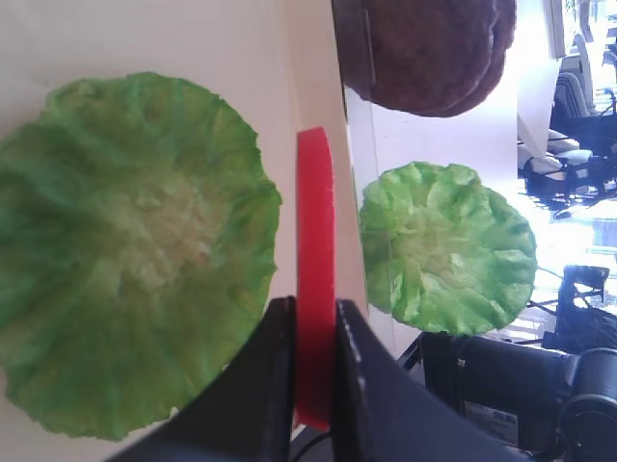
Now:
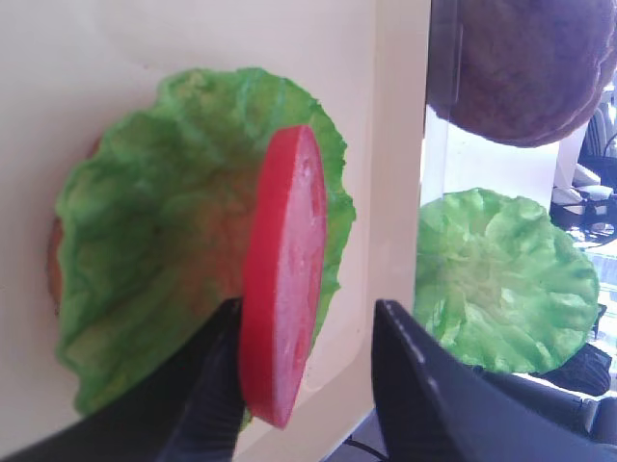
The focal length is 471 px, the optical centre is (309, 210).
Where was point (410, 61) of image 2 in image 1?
[320, 50]
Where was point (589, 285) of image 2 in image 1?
[527, 238]
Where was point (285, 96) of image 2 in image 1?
[184, 95]
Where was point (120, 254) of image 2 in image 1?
[32, 253]
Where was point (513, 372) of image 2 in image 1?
[475, 333]
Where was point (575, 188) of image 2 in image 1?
[553, 155]
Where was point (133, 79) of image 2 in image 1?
[33, 98]
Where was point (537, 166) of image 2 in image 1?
[495, 137]
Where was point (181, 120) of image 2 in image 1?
[74, 128]
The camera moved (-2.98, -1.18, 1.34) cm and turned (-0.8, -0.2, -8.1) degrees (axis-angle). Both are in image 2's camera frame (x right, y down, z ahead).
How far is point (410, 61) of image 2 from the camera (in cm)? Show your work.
In image 1: (320, 50)
Lens distortion: small
Corrected for the turn = (320, 50) rotated by (0.8, 0.2, 8.1) degrees = (345, 46)
Disparity in x = 345 − 410 = -65 px
Pixels from centre = 345 − 309 = 36 px
Depth = (focal length × move right − pixels from centre × move ahead) ÷ disparity = (471 × (-2.98) − 36 × 1.34) ÷ (-65) = (-1403.58 − 48.24) ÷ (-65) = -1451.82 ÷ (-65) = 22.3 cm
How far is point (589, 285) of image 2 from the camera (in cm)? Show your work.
In image 1: (527, 238)
Lens distortion: small
Corrected for the turn = (527, 238) rotated by (0.8, 0.2, 8.1) degrees = (523, 262)
Disparity in x = 523 − 589 = -66 px
Pixels from centre = 523 − 309 = 214 px
Depth = (focal length × move right − pixels from centre × move ahead) ÷ disparity = (471 × (-2.98) − 214 × 1.34) ÷ (-66) = (-1403.58 − 286.76) ÷ (-66) = -1690.34 ÷ (-66) = 25.6 cm
